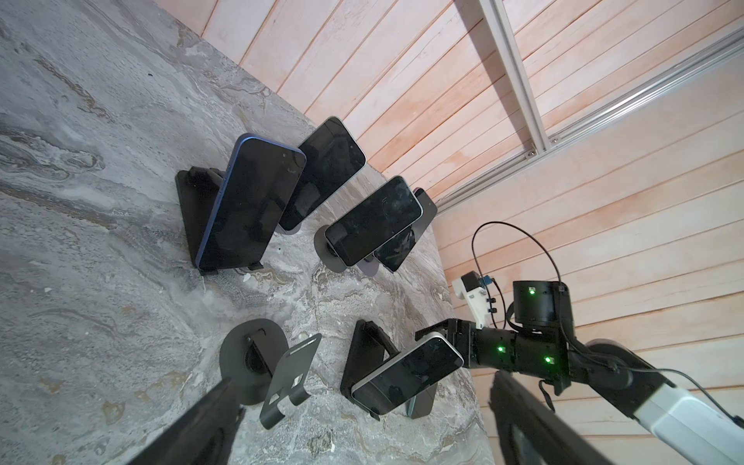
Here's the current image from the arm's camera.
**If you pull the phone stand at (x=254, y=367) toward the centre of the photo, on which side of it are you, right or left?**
Right.

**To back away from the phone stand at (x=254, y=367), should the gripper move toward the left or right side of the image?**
Right.

